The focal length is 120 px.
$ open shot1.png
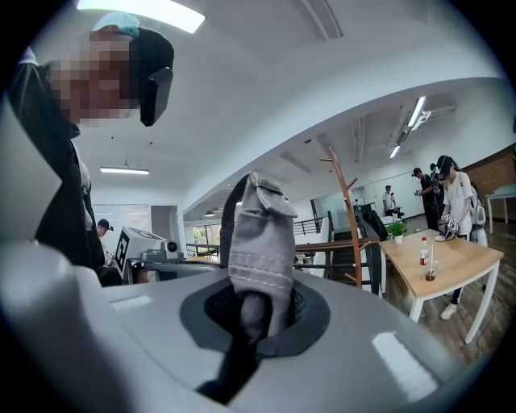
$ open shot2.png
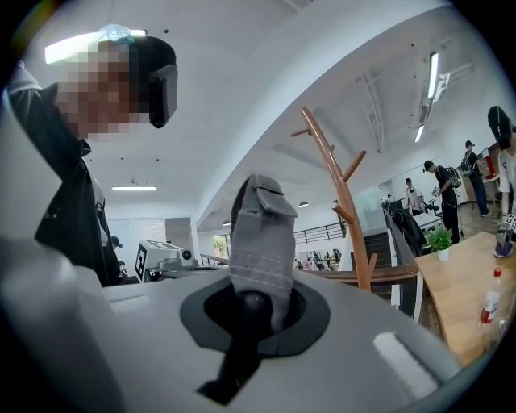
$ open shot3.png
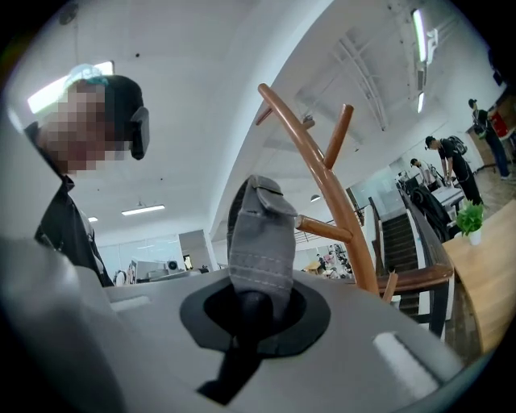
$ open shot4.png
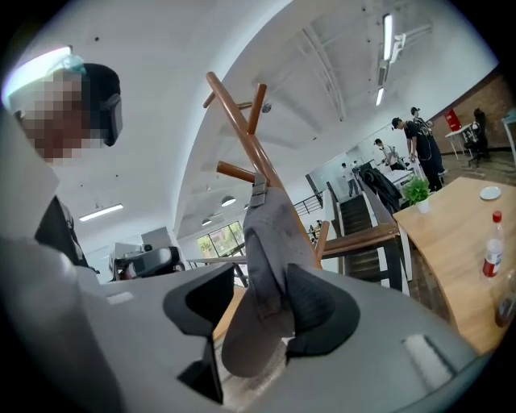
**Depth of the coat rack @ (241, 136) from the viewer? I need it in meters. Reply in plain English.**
Around 0.22 m.

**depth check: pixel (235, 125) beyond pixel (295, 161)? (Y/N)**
N

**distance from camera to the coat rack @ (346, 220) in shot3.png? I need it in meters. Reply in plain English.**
Roughly 0.15 m.

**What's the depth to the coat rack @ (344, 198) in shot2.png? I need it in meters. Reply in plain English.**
0.28 m from the camera.

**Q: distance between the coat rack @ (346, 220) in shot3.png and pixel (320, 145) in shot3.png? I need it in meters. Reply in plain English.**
It comes to 4.70 m.

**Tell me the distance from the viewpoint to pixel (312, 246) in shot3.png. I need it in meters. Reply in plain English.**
8.02 m or so.

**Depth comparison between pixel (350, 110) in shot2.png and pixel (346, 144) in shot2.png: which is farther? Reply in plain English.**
Pixel (346, 144) in shot2.png is the more distant one.

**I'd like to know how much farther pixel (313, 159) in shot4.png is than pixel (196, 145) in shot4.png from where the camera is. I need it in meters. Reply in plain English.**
Close to 5.21 m.

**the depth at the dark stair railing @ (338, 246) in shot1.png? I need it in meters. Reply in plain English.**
About 0.99 m from the camera.

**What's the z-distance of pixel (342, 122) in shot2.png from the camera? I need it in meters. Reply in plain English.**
Pixel (342, 122) in shot2.png sits about 2.51 m away.

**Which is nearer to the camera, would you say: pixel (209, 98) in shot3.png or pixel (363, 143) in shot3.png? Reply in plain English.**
Pixel (209, 98) in shot3.png is closer.

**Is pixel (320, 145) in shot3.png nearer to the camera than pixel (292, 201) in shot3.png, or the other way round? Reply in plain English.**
Should be pixel (320, 145) in shot3.png.

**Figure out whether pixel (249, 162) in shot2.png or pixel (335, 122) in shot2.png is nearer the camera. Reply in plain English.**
It's pixel (249, 162) in shot2.png.

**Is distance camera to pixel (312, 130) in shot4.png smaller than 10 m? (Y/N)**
Y

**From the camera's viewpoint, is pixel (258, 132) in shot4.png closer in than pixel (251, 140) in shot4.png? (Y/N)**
N

